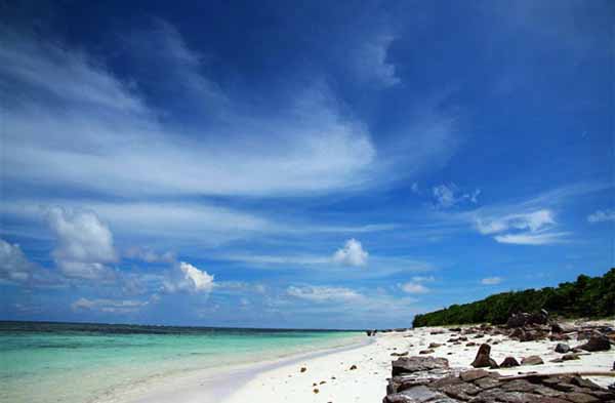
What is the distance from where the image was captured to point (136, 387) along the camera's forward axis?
13.7 metres

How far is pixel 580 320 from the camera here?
28.8 meters

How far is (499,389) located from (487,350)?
4.01m

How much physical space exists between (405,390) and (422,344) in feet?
68.8

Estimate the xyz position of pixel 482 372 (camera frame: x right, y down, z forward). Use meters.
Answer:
(3.44, 3.37, 7.40)

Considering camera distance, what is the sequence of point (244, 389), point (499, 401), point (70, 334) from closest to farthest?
point (499, 401) → point (244, 389) → point (70, 334)

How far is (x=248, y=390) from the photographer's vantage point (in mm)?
12531

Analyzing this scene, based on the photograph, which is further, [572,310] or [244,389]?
[572,310]

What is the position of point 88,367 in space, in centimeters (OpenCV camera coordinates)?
(-1069, 811, 1834)

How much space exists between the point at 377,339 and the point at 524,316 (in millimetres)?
29381

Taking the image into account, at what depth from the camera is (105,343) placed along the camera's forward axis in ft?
130

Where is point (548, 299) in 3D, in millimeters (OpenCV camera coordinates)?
(24265, 9891, 37750)

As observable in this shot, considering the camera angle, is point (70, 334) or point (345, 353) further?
point (70, 334)

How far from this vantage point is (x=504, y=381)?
6.79 m

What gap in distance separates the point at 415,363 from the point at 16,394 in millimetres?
12361

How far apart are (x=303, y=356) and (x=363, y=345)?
677 inches

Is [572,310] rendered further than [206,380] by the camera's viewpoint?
Yes

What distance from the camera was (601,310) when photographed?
30.0m

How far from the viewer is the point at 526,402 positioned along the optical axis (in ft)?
18.7

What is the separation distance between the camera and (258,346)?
133 feet

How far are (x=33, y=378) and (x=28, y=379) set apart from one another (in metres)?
0.26

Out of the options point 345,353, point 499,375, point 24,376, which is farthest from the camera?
point 345,353

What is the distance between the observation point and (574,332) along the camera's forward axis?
704 inches
